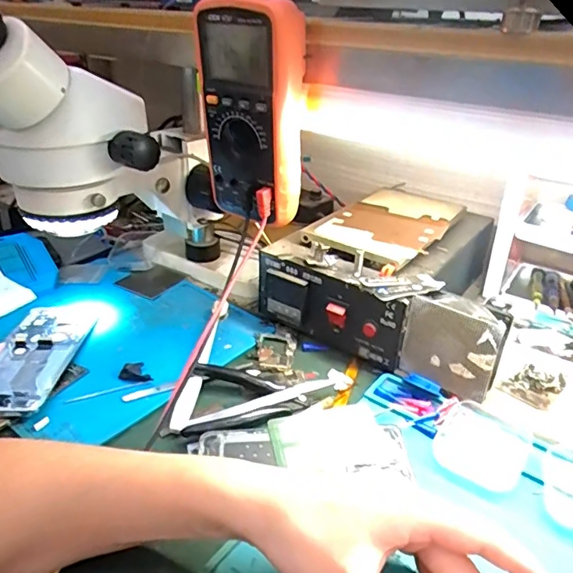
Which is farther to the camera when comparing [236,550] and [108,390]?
[108,390]

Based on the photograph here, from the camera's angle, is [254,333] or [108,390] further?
[254,333]

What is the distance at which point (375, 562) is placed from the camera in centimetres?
25.3

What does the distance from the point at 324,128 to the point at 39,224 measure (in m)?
0.274

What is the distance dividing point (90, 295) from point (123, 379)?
17.7 cm

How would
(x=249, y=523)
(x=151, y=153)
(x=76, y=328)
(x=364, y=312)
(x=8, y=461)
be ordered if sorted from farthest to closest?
(x=76, y=328) → (x=364, y=312) → (x=151, y=153) → (x=8, y=461) → (x=249, y=523)

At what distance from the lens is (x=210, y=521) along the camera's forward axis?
0.277 metres

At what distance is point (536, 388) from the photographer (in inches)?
18.37

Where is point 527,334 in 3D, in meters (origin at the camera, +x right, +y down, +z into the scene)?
(0.260, 0.052, 0.548)

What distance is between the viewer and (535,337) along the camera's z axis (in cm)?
54.7

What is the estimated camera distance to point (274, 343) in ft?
1.727

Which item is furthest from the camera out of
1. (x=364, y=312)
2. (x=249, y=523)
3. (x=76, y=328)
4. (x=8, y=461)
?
(x=76, y=328)

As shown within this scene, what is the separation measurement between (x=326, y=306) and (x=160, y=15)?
0.333m

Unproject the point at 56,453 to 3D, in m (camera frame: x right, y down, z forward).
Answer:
(-0.139, 0.101, 0.312)

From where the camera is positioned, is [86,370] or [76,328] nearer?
[86,370]

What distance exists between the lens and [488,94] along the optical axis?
1.649 ft

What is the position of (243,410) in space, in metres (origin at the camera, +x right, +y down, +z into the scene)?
(-0.037, 0.105, 0.436)

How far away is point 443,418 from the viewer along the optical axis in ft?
1.395

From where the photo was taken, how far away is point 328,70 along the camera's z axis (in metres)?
0.429

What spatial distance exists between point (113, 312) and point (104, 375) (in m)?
0.107

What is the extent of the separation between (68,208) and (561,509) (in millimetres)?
459

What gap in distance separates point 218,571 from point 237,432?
0.106 meters

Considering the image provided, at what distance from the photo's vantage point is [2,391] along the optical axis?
438 mm
